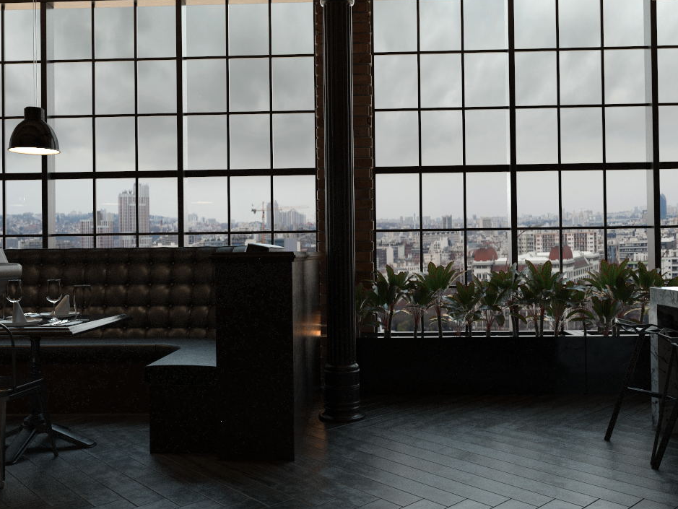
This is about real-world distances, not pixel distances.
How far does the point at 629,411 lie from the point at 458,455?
65.3 inches

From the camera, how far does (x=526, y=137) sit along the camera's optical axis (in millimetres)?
5627

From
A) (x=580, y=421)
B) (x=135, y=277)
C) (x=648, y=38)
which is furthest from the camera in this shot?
(x=648, y=38)

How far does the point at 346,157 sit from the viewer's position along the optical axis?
4.39 meters

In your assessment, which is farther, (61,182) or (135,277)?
(61,182)

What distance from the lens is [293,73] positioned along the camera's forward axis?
5725 mm

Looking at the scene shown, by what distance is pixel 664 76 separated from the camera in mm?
5569

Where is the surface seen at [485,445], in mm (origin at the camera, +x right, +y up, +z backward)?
(862, -1121, -3771)

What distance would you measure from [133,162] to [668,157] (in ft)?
15.6

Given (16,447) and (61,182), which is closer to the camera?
(16,447)

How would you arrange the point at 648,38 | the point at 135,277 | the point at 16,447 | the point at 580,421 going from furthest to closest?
1. the point at 648,38
2. the point at 135,277
3. the point at 580,421
4. the point at 16,447

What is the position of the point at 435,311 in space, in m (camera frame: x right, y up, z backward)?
(0.86, -0.50, -5.67)

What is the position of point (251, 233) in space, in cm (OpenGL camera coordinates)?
(-78, 19, -574)

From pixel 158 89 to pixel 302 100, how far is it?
4.29ft

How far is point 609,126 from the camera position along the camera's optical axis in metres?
5.59

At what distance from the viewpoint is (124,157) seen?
5802mm

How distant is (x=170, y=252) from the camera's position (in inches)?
205

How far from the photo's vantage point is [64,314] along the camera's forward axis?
159 inches

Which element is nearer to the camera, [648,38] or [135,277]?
[135,277]

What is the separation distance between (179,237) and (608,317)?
365 centimetres

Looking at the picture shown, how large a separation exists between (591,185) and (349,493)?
3775 mm

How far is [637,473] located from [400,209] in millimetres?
3022

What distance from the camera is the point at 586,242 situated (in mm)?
5606
